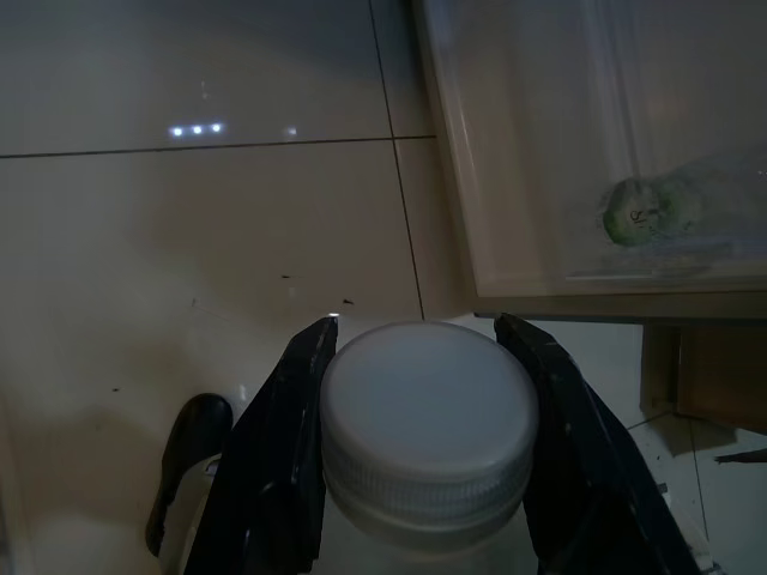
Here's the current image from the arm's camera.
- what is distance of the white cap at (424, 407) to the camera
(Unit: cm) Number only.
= 7.5
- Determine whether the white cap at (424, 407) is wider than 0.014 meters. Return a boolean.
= true
